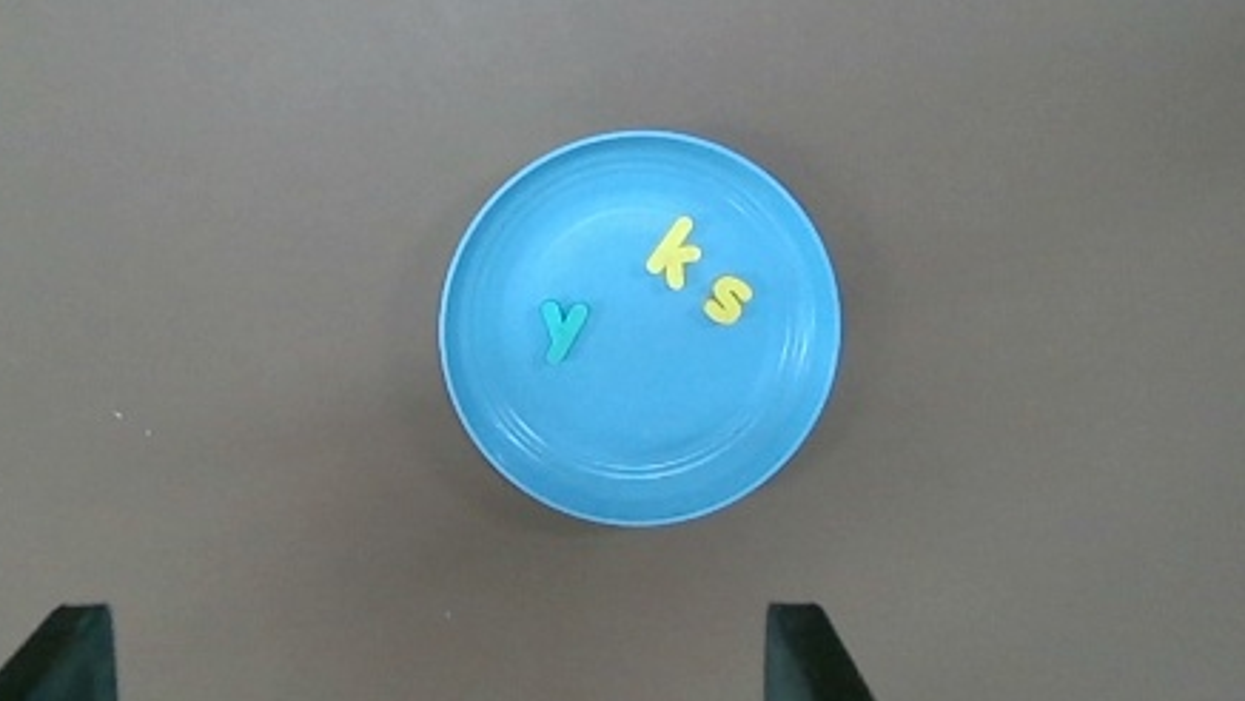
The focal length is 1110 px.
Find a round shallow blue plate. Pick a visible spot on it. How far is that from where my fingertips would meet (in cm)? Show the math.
Where the fingertips would meet: at (443, 629), depth ≈ 16.4 cm
Round shallow blue plate: at (633, 400), depth ≈ 56.2 cm
Ahead = object depth − fingertip depth = 56.2 − 16.4 = 39.8 cm
Right of the fingertips ≈ 7.2 cm
Down from the fingertips ≈ 3.4 cm
Total distance = √(ahead² + right² + down²) = √(39.8² + 7.2² + 3.4²) = 40.6 cm
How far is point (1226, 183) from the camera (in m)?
0.56
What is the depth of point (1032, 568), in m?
0.58
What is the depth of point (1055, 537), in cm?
57.6
